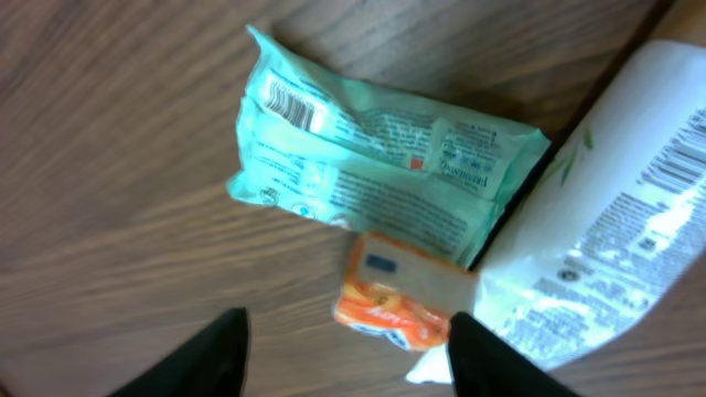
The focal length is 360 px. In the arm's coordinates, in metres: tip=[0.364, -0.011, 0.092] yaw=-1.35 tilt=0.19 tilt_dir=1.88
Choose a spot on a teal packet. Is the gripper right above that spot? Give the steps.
Teal packet: pixel (368, 158)
Spot straight below the gripper: (380, 208)
Offset right in the picture ≈ -0.006 m
Offset up in the picture ≈ 0.023 m
Picture right, in the arm's axes = (cos(yaw), sin(yaw)) = (cos(-1.35), sin(-1.35)) = (0.219, -0.976)
Picture up, in the arm's axes = (-sin(yaw), cos(yaw)) = (0.976, 0.219)
Move = offset right × picture right + offset up × picture up = -0.006 × (0.219, -0.976) + 0.023 × (0.976, 0.219) = (0.021, 0.011) m
New position = tip + move = (0.364, -0.011) + (0.021, 0.011) = (0.385, 0.000) m
Distance to move = √(0.021² + 0.011²) = 0.024 m
Lined up (within 0.02 m)? 0.024 ≥ 0.02, so no
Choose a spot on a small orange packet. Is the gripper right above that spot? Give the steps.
Small orange packet: pixel (405, 290)
Spot straight below the gripper: (380, 208)
Offset right in the picture ≈ 0.014 m
Offset up in the picture ≈ -0.030 m
Picture right, in the arm's axes = (cos(yaw), sin(yaw)) = (cos(-1.35), sin(-1.35)) = (0.219, -0.976)
Picture up, in the arm's axes = (-sin(yaw), cos(yaw)) = (0.976, 0.219)
Move = offset right × picture right + offset up × picture up = 0.014 × (0.219, -0.976) + (-0.030) × (0.976, 0.219) = (-0.026, -0.020) m
New position = tip + move = (0.364, -0.011) + (-0.026, -0.020) = (0.338, -0.031) m
Distance to move = √((-0.026)² + (-0.020)²) = 0.033 m
Lined up (within 0.02 m)? 0.033 ≥ 0.02, so no
